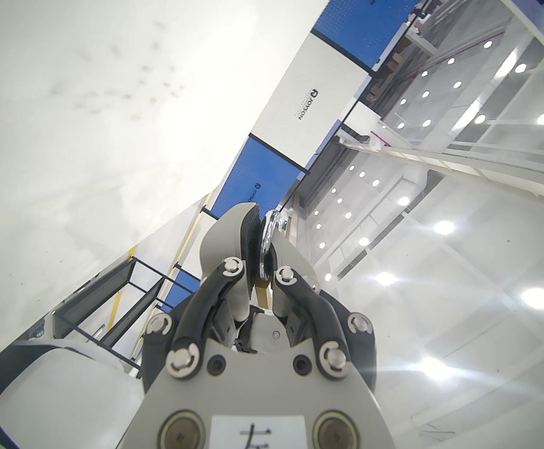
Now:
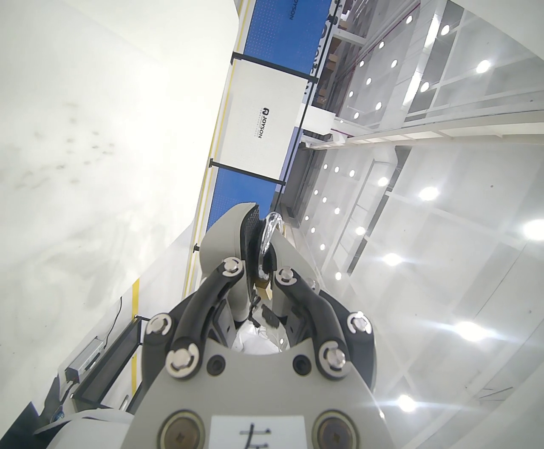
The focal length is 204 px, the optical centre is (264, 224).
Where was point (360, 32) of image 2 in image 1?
[434, 41]
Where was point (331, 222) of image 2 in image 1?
[338, 224]
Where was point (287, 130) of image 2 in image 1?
[328, 120]
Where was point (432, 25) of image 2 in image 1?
[509, 59]
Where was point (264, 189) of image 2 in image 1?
[287, 173]
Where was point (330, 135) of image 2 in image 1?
[368, 137]
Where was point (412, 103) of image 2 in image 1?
[461, 132]
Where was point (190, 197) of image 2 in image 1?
[224, 163]
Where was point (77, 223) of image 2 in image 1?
[123, 163]
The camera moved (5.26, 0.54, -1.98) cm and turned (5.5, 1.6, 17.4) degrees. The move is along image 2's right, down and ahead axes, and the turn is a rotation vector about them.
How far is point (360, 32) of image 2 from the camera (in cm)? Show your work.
In image 1: (434, 41)
Lens distortion: too large to triangulate
Depth ≈ 1089.3 cm
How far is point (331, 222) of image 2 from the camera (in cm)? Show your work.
In image 1: (338, 224)
Lens distortion: small
With the camera's turn undone = (338, 224) rotated by (-5.5, -1.6, -17.4) degrees = (331, 222)
Disparity in x = 331 − 331 = 0 px, too small to triangulate
Depth ≈ 1105.8 cm
